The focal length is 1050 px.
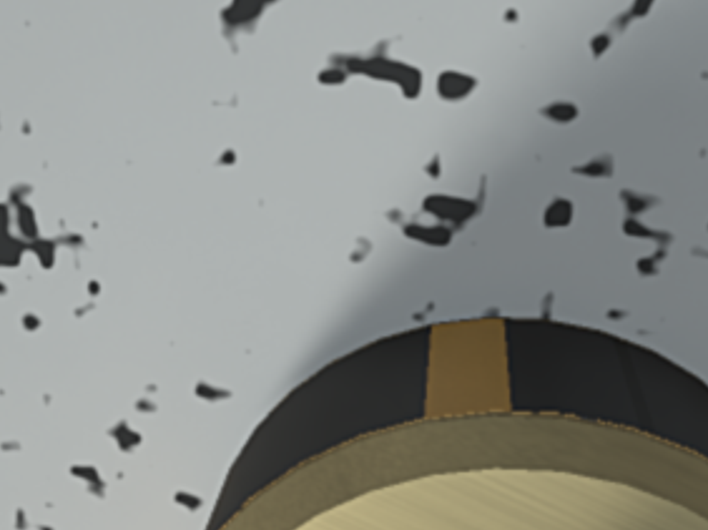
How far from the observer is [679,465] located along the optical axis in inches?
4.27

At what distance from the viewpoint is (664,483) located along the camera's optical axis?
108mm

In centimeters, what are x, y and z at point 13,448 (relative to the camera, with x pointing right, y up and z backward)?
(-4.9, -2.7, -15.4)

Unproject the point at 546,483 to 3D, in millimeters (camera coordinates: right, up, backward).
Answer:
(20, -23, -108)

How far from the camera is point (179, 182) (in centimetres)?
13.7

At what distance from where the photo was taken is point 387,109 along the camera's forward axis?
13.1cm

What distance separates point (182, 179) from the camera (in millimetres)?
137

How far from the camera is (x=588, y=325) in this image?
0.138 m

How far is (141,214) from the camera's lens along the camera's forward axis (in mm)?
139

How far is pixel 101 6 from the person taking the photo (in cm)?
13.0

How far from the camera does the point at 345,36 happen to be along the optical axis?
12.9cm
